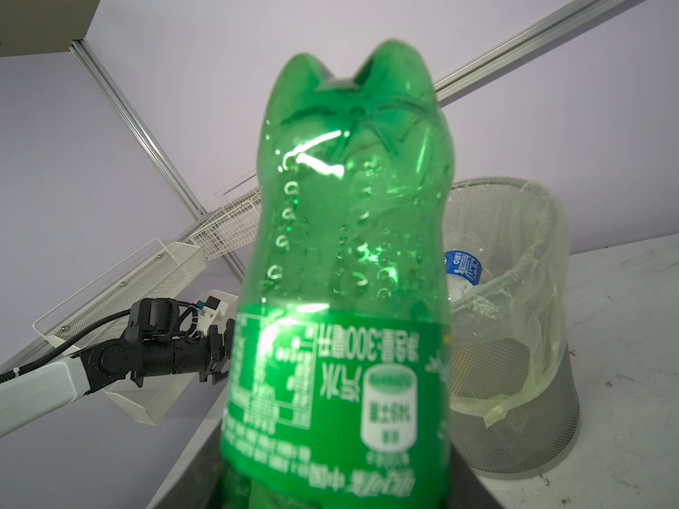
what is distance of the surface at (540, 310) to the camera The surface at (540, 310) lies at roughly 25.2 cm from the camera.
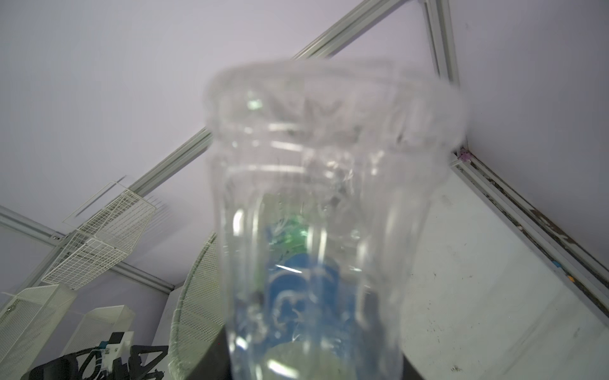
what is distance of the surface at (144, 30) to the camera The surface at (144, 30) lies at roughly 40.1 cm from the camera.
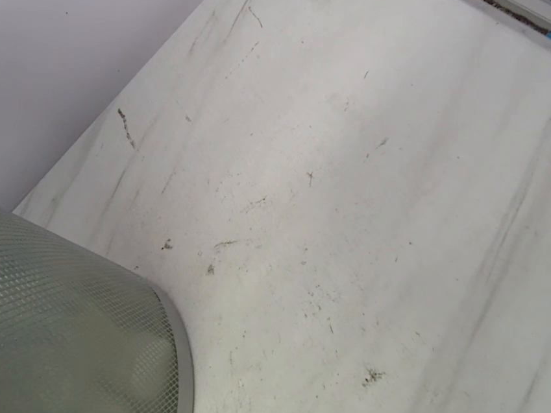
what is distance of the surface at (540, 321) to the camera The surface at (540, 321) lies at roughly 21.4 cm from the camera.
